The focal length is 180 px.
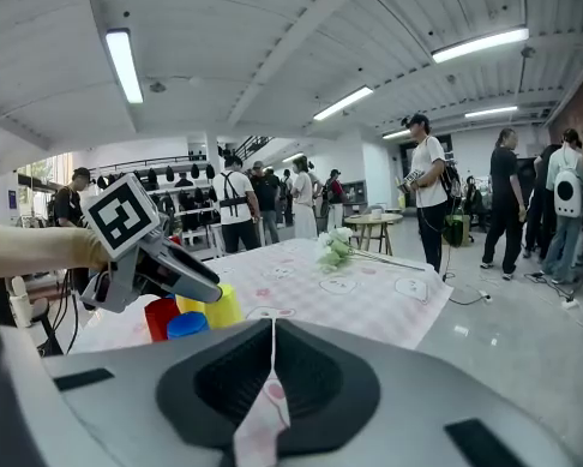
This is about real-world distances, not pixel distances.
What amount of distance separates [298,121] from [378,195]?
2879 mm

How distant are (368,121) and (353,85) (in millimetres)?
1926

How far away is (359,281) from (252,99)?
10.359 ft

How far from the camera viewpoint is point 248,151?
5.531m

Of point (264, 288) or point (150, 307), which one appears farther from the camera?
point (264, 288)

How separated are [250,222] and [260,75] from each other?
2.081 meters

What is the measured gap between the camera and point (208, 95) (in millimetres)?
2350

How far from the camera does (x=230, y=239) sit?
2182 mm

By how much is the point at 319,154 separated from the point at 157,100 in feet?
14.104

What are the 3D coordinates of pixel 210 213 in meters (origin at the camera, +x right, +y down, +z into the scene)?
(-1.517, -0.383, 3.187)

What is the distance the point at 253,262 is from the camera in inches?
23.92

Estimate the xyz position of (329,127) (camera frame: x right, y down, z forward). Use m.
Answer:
(1.067, -2.851, 4.489)

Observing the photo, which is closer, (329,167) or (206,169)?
(206,169)

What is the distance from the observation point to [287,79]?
2344mm

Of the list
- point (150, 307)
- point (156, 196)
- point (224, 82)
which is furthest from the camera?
point (156, 196)

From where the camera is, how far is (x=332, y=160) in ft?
16.303

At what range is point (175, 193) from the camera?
2.753m

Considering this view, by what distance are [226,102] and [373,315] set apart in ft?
12.147

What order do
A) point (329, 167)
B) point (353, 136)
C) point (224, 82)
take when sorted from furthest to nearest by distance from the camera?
point (329, 167) > point (353, 136) > point (224, 82)

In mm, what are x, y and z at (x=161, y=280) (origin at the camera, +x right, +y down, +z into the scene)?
(-148, 55, 174)

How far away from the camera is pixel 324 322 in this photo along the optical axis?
0.913ft

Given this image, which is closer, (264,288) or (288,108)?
(264,288)

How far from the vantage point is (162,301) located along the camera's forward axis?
0.709 feet
